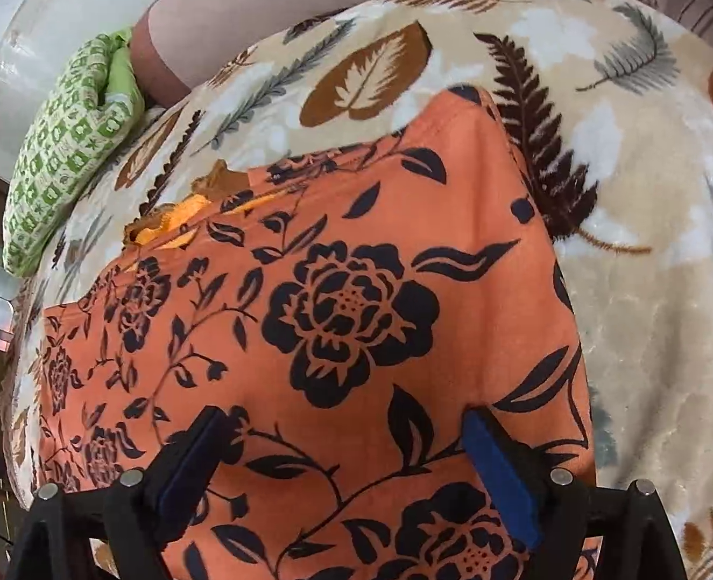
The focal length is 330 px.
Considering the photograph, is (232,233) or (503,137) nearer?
(503,137)

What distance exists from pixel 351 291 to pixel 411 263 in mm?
29

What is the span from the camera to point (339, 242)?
0.521ft

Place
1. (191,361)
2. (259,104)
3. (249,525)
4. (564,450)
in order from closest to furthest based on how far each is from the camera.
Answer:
(564,450) < (249,525) < (191,361) < (259,104)

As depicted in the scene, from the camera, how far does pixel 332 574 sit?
96mm

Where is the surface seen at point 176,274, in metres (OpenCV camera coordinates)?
(-0.122, -0.012, 0.202)

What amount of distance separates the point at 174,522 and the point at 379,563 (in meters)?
0.081

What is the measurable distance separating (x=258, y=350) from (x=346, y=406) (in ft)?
0.172

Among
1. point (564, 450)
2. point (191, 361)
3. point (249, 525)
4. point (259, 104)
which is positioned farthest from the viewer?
point (259, 104)

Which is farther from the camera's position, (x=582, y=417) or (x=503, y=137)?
(x=503, y=137)

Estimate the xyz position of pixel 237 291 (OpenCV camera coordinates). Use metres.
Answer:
(-0.065, 0.000, 0.172)

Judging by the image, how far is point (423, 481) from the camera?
0.106 m

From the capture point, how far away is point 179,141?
1.113 feet

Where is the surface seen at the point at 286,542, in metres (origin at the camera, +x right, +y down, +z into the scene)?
(-0.029, 0.106, 0.107)

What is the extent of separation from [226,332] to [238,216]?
0.274 ft

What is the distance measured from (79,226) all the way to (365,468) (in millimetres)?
589

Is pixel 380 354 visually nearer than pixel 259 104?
Yes

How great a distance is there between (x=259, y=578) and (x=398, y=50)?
1.258 feet

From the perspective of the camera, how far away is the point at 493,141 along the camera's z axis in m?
0.134

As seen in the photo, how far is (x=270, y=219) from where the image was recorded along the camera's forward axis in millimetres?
187

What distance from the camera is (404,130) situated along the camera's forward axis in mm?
163

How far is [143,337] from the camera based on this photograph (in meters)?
0.190

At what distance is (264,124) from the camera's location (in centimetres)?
26.7
